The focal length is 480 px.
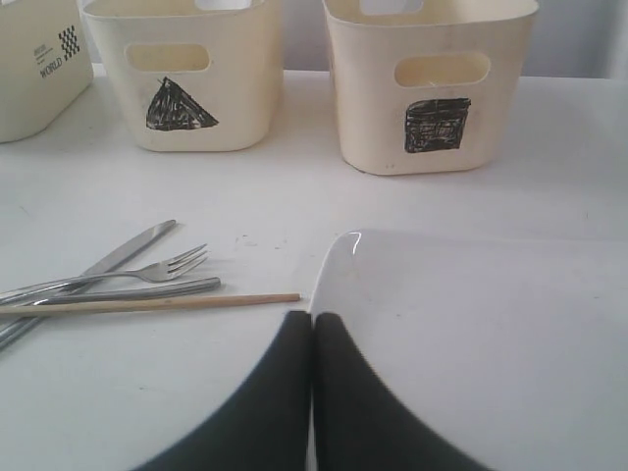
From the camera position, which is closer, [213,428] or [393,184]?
[213,428]

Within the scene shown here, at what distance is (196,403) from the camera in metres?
0.30

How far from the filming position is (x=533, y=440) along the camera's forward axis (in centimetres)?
26.6

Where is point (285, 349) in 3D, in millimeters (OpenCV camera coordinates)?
(-5, 26, 95)

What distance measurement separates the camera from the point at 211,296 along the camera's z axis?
1.211 ft

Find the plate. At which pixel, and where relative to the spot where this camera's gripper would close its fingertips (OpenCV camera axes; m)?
[471,335], offset (0.107, 0.046, 0.205)

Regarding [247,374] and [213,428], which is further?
[247,374]

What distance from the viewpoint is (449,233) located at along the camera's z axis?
0.41 meters

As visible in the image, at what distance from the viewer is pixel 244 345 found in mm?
330

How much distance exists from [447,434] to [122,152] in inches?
18.42

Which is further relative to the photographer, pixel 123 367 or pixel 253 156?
pixel 253 156

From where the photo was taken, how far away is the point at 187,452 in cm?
6.4

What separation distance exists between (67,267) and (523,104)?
0.54 m

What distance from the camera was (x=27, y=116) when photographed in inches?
22.78

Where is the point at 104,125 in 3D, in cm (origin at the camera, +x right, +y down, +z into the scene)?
(-27.2, -12.1, 63.6)

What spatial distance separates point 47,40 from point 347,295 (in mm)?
497

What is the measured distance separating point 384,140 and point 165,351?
0.27 metres

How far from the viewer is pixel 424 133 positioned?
450mm
